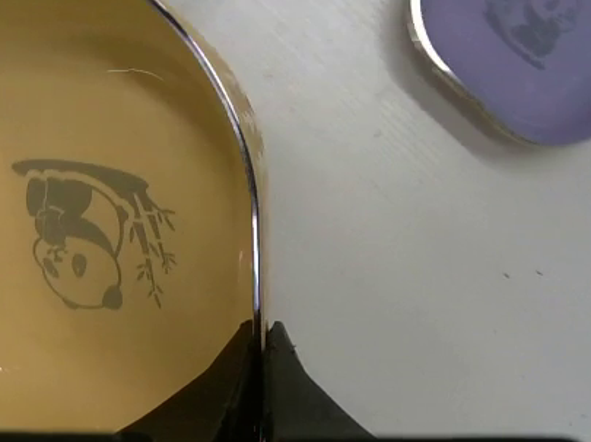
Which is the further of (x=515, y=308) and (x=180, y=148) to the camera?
(x=515, y=308)

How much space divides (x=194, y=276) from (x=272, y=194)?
20.2 centimetres

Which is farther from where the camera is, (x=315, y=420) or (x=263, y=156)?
(x=263, y=156)

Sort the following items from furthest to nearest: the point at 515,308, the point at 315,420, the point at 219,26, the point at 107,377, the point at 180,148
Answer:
1. the point at 515,308
2. the point at 219,26
3. the point at 107,377
4. the point at 180,148
5. the point at 315,420

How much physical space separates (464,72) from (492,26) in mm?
32

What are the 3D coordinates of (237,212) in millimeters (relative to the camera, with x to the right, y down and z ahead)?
(-16, -2, 162)

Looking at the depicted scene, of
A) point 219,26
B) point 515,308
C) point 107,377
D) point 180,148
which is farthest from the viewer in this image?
point 515,308

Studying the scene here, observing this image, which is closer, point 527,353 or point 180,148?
point 180,148

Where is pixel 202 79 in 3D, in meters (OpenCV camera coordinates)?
(-0.025, -0.037, 0.155)

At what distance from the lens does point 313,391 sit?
9.5 cm

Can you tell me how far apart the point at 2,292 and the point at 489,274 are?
0.982 ft

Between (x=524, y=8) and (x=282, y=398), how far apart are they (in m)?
0.334

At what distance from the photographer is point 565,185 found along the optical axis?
0.377m

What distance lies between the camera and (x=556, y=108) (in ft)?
1.160

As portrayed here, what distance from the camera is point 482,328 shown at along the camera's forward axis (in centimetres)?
38.6

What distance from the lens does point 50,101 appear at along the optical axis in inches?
6.76

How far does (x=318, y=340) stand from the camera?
15.05 inches

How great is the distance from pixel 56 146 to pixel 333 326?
0.812ft

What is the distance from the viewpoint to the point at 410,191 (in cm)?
37.3

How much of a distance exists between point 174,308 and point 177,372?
0.83 inches

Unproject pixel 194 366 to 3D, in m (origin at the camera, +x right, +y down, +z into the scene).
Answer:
(-0.032, 0.046, 0.175)

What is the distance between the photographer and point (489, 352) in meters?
0.388

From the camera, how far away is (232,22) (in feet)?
1.172
